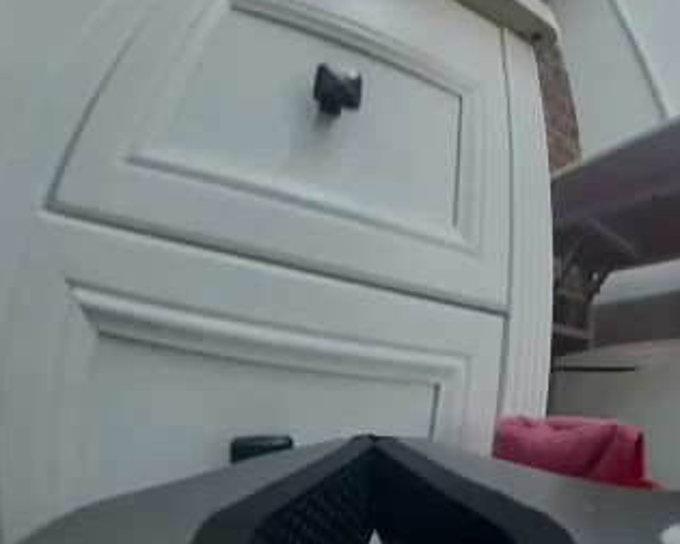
How far back from the lens is the point at (478, 201)? Reply in plain English. -> The range from the camera to the point at (478, 201) is 0.222 m.
What's the range from the camera to the point at (106, 57)? Reply in plain English. -> The point at (106, 57) appears at a camera distance of 0.162 m.
Compare the point at (521, 76) with the point at (109, 478): which one is closer to the camera? Reply in plain English. -> Of the point at (521, 76) and the point at (109, 478), the camera is closer to the point at (109, 478).
Camera-to-point at (443, 44) range? Reply in plain English. -> The point at (443, 44) has a depth from the camera of 0.247 m.
How far away does the point at (624, 389) sit from the point where this was shot? Reply in plain English. -> From where the picture was taken, the point at (624, 389) is about 0.368 m away.
depth of the point at (381, 279)
Reply in plain English. -> The camera sees the point at (381, 279) at a depth of 0.188 m.
How far is the point at (109, 478) located from the point at (381, 279)? Reply in plain English. -> The distance separating the point at (109, 478) and the point at (381, 279) is roughly 0.181 m.
